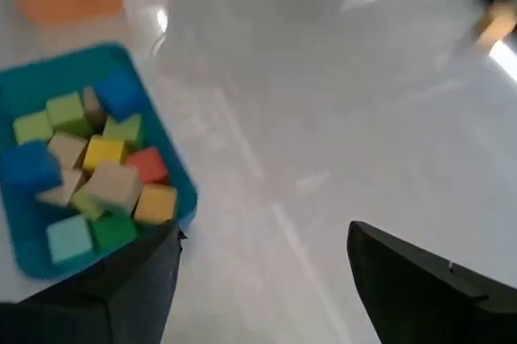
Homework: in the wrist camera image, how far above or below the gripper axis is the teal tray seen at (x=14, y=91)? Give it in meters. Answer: Looks like 0.029 m up.
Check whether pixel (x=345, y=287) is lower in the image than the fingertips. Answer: Yes.
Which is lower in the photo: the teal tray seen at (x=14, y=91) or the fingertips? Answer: The fingertips are lower in the photo.
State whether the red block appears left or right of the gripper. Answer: For the red block, it's left.
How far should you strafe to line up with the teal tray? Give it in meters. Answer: I'd say 0.207 m left.
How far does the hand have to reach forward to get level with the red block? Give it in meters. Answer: Close to 0.175 m.
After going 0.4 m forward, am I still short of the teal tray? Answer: no
